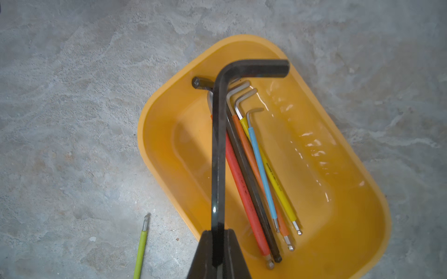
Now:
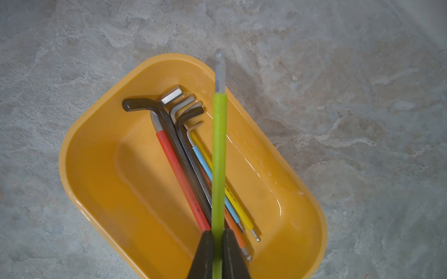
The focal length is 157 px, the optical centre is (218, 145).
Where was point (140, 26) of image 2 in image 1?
[203, 15]
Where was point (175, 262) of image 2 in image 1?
hidden
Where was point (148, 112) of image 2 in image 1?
[205, 94]
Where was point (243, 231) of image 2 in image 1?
[286, 220]
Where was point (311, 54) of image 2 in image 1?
[371, 47]
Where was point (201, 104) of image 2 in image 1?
[256, 91]
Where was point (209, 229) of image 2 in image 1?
[255, 212]
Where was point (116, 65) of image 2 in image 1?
[178, 50]
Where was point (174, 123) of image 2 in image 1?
[229, 106]
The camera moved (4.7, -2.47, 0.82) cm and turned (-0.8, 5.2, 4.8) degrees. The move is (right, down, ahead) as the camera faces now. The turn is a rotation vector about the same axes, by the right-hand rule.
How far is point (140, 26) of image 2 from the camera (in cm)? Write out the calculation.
Match in image 1: (203, 15)
Lens distortion: small, but non-square pixels can throw off triangulation
Depth ≈ 20.9 cm
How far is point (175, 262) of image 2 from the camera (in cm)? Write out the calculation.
Match in image 1: hidden, so can't triangulate
Depth ≈ 18.0 cm
